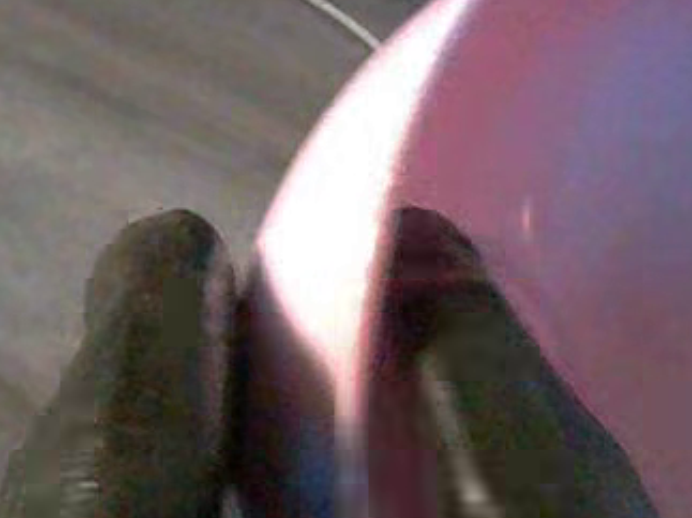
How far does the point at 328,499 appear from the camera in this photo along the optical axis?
69 mm

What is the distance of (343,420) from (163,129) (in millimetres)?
188

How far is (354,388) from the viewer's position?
2.74 inches

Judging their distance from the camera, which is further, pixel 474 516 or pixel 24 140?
pixel 24 140

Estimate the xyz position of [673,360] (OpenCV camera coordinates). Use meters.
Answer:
(0.062, 0.019, 0.176)

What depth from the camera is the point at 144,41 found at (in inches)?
10.72

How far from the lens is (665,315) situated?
174 mm

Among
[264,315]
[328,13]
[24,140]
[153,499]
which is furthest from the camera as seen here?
[328,13]

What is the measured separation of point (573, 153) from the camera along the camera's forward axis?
15.4 centimetres

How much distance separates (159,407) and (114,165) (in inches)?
6.78

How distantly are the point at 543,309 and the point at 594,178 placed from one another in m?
0.03

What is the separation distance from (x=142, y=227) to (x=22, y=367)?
107 millimetres

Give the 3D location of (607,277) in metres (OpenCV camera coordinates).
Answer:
(0.047, 0.003, 0.167)

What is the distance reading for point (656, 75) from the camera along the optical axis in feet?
0.49

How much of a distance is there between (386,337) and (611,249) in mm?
102

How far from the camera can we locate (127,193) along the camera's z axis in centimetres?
21.8

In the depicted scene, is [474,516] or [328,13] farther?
[328,13]

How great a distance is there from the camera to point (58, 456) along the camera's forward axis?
2.29 inches

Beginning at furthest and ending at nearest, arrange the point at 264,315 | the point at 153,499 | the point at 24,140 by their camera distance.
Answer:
the point at 24,140 → the point at 264,315 → the point at 153,499

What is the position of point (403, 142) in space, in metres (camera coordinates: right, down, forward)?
(0.005, -0.010, 0.077)

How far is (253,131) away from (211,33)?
54 millimetres

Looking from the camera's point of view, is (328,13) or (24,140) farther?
(328,13)

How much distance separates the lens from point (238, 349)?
0.273 feet
